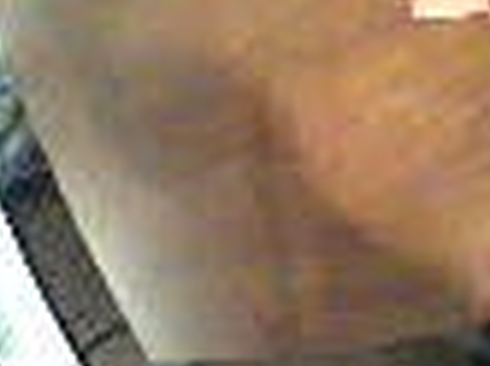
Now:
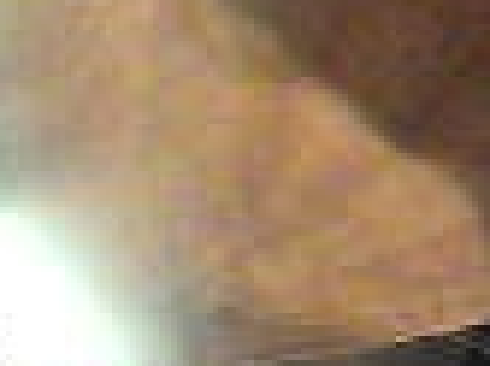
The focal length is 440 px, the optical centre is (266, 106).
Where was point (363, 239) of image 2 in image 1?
out of view
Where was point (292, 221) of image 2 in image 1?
out of view
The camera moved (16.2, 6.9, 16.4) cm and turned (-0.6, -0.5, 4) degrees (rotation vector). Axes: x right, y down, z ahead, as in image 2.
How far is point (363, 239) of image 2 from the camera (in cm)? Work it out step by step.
Match in image 1: out of view, so can't triangulate
Depth by eye ≈ 9.1 cm
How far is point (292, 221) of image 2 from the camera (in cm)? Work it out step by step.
Match in image 1: out of view, so can't triangulate
Depth by eye ≈ 10.0 cm
